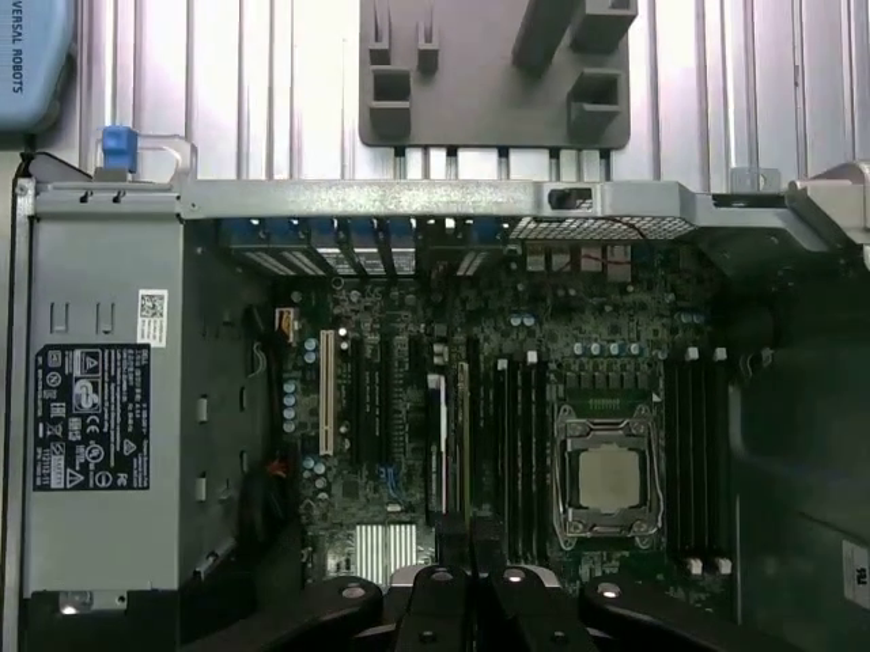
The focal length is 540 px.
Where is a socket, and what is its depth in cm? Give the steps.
Position in the image: (604, 476)
Edges: (604, 418), (609, 535)
Size in pixels = √((609 − 604)² + (535 − 418)²) = 117 px
True size ≈ 8.2 cm
Distance = focal length × true size / size in pixels = 540 × 8.2 / 117 = 37.8 cm
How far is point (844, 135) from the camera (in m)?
0.423
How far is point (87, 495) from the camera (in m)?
0.232
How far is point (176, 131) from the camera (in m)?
0.406
